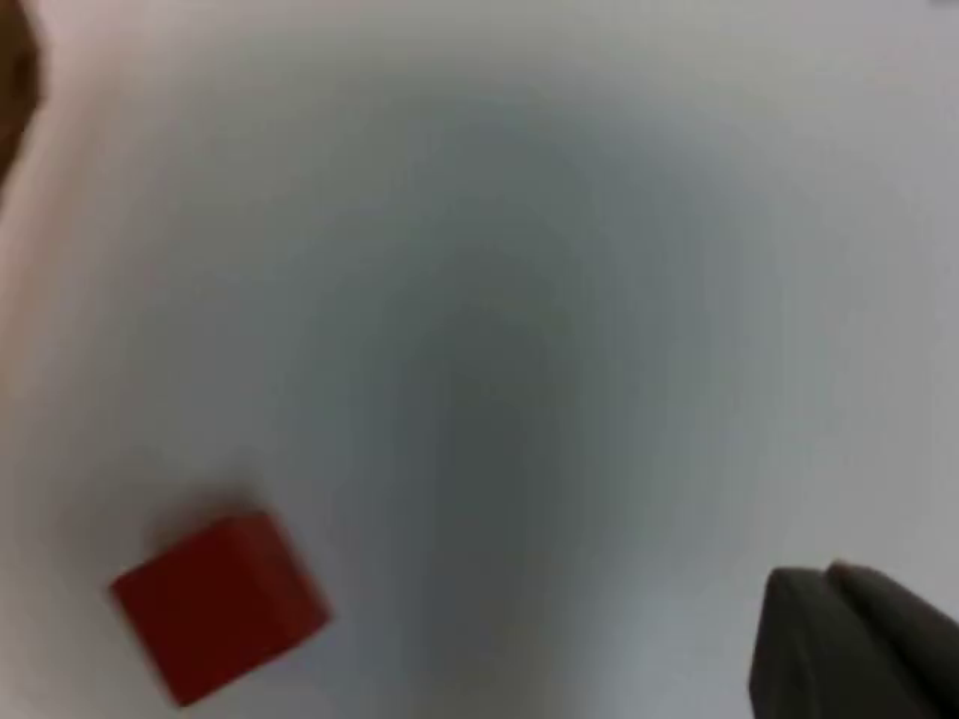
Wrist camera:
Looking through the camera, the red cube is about 310 mm away.
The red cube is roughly 64 mm across.
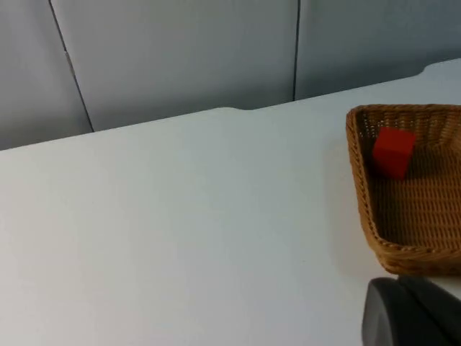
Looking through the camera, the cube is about 616 mm away.
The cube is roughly 51 mm across.
